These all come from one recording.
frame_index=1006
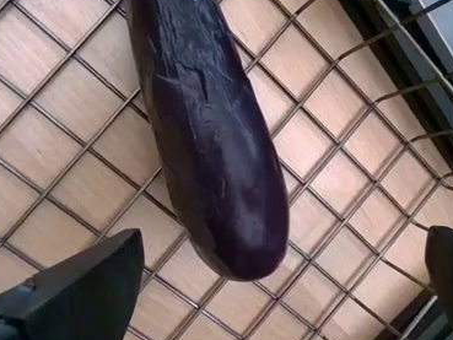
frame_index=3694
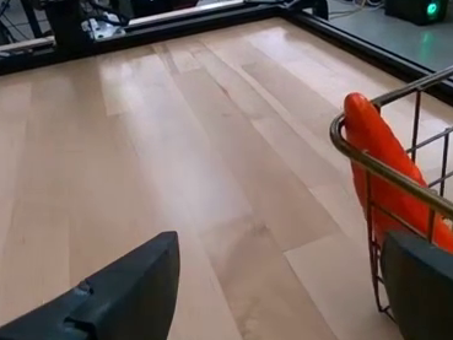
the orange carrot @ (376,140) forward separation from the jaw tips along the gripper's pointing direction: 5 cm
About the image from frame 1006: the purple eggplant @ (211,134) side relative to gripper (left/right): left
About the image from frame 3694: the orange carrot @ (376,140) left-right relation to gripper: right
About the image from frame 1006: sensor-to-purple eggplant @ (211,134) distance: 14 cm
